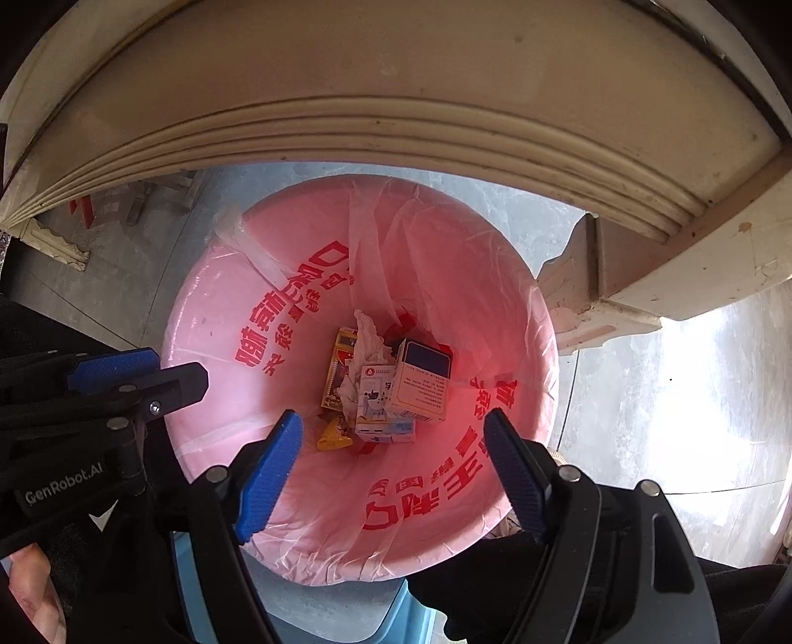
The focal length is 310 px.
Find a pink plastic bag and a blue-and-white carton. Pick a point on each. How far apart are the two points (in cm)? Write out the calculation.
Pink plastic bag: pixel (446, 278), depth ≈ 23.1 cm
Blue-and-white carton: pixel (421, 382), depth ≈ 32.6 cm
Offset across the image ≈ 9.6 cm
Depth offset = 32.6 − 23.1 = 9.5 cm
Straight-line distance = √(offset across the image² + depth offset²) = √(9.6² + 9.5²) = 13.5 cm
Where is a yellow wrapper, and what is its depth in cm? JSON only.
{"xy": [334, 436], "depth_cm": 33.0}
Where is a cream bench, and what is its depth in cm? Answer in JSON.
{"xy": [396, 89], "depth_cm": 6.0}
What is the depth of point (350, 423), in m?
0.35
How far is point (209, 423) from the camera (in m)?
0.19
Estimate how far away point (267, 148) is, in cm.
9.0
